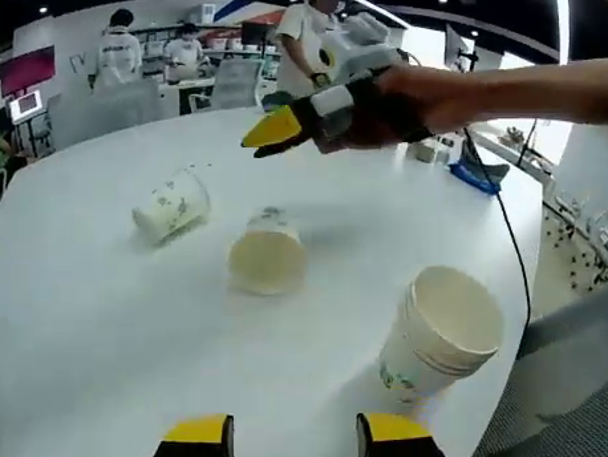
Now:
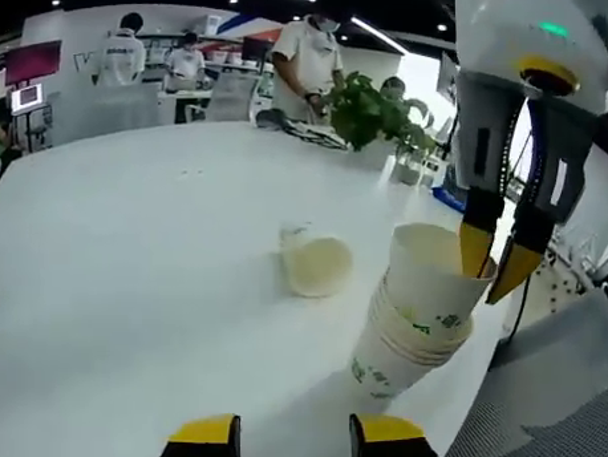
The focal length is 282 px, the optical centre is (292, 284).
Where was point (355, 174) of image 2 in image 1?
[368, 155]
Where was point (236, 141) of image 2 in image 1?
[243, 128]
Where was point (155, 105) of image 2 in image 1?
[158, 98]
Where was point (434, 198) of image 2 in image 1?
[452, 175]
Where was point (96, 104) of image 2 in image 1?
[97, 103]
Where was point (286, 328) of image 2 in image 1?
[302, 330]
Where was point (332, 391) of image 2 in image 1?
[351, 394]
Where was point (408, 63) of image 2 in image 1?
[412, 35]
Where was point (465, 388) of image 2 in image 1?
[487, 383]
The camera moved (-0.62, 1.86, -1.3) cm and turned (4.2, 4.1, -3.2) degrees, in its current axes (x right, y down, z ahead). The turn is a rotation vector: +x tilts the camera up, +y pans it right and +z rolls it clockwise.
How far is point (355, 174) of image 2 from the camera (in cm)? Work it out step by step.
In image 1: (368, 155)
Lens distortion: too large to triangulate
Depth by eye ≈ 73.1 cm
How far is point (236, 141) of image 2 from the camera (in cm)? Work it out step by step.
In image 1: (243, 128)
Lens distortion: too large to triangulate
Depth by eye ≈ 79.5 cm
